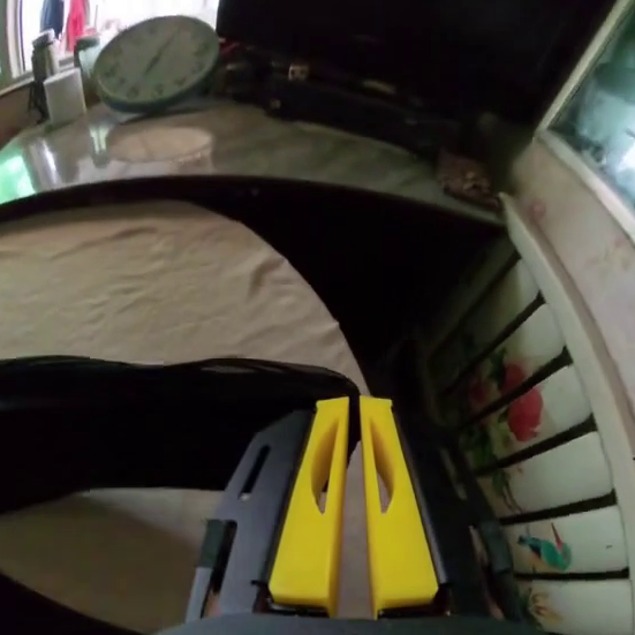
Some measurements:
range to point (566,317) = 48.8 cm
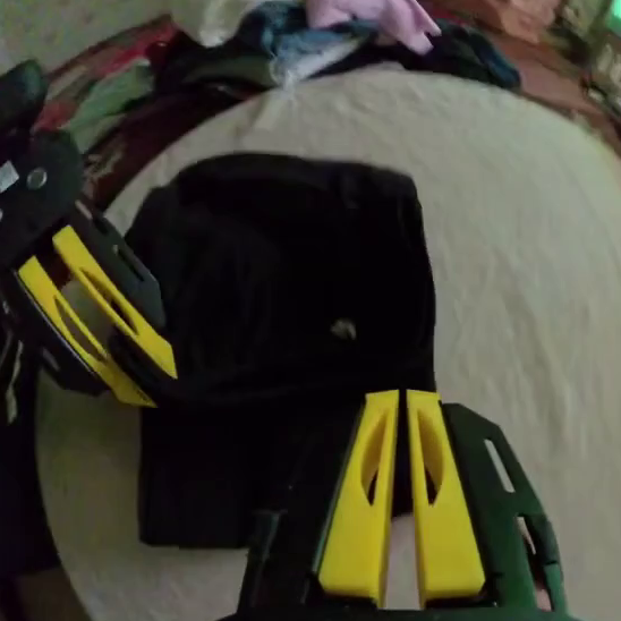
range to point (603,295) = 28.1 cm
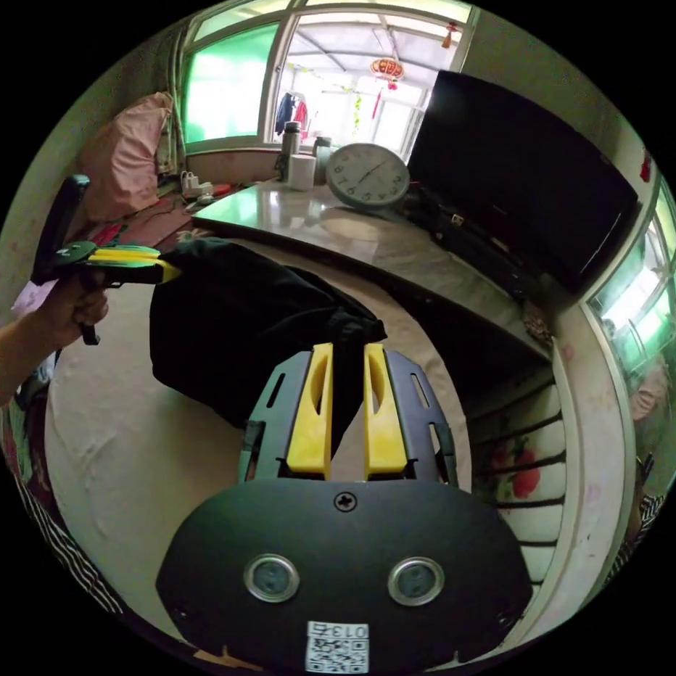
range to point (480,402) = 80.1 cm
